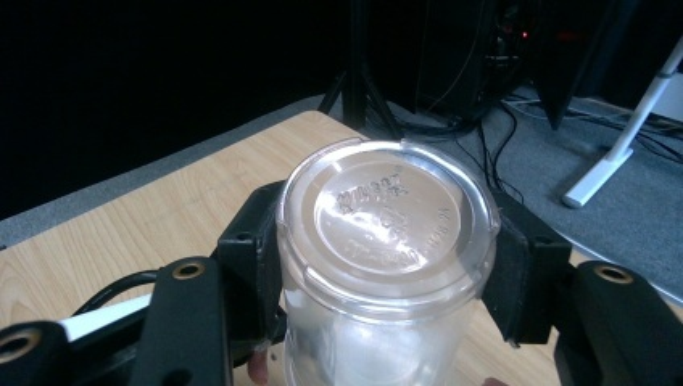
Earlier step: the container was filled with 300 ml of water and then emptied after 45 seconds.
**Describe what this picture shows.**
A black gripper is around a clear plastic container above a light wooden table, with cables and a white stand on the grey carpet behind.

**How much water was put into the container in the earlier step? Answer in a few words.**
300 ml of water

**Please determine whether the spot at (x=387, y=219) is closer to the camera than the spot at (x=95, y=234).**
Yes

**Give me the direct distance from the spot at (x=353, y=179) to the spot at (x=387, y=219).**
~0.6 inches

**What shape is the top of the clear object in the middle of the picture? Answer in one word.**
Round

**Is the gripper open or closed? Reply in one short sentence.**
The gripper is partly open, with its jaws on either side of a clear container.

